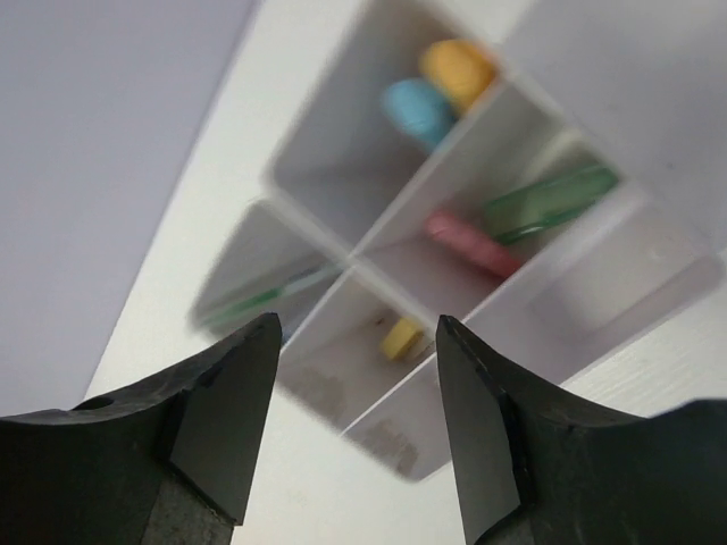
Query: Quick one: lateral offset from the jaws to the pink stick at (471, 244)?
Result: Right 5.3 cm
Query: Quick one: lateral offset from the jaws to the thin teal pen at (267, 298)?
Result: Left 5.5 cm
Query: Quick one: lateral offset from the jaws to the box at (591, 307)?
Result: Right 12.6 cm
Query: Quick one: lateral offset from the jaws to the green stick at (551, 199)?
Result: Right 9.7 cm
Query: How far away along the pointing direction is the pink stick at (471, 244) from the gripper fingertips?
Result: Approx. 6.8 cm
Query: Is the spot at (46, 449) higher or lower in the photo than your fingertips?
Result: Lower
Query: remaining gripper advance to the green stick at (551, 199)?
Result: Approx. 9.4 cm
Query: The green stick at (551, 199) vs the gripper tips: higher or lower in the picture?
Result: Higher
